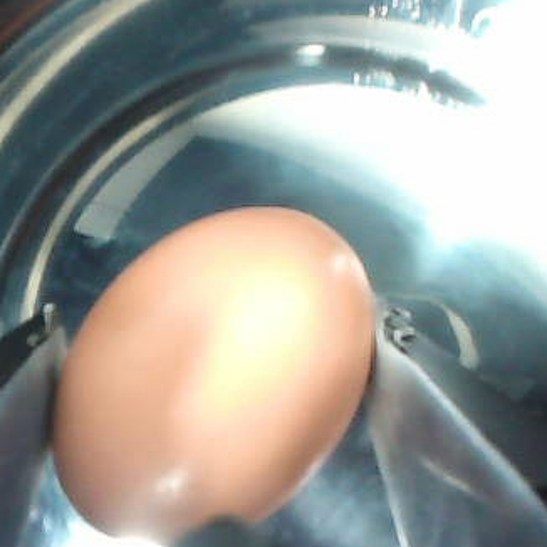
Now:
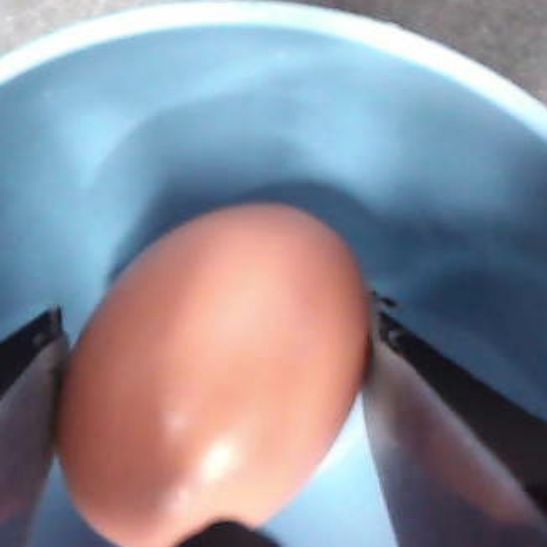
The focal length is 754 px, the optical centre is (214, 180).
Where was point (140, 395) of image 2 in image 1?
moved
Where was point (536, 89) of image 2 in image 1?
out of view
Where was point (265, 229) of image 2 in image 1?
moved
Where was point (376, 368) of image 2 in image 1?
on the gripper
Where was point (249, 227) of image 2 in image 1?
moved
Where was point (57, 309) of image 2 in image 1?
on the gripper
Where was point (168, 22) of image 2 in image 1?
out of view
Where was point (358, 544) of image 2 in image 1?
out of view
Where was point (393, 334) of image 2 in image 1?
on the gripper
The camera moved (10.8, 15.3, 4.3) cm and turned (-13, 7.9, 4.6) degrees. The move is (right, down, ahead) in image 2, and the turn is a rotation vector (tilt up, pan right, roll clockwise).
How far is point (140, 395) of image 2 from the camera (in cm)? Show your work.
Match in image 1: it moved, so can't triangulate
Estimated depth ≈ 10.5 cm
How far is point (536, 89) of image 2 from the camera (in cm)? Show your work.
Match in image 1: out of view, so can't triangulate
Estimated depth ≈ 14.3 cm
